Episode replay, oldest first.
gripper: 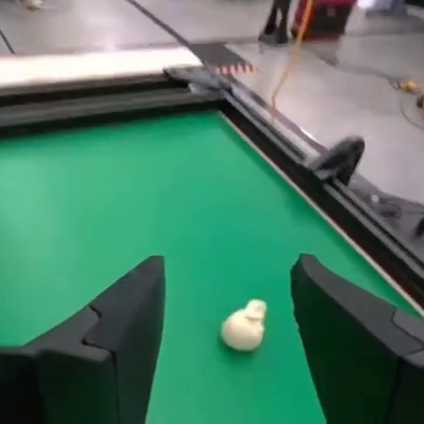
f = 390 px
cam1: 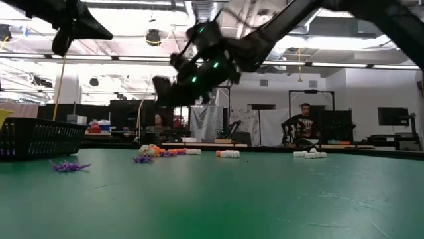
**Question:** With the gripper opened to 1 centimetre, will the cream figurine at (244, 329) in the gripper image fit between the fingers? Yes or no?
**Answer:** No

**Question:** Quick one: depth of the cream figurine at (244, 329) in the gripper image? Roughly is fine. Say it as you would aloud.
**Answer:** Twenty-two centimetres

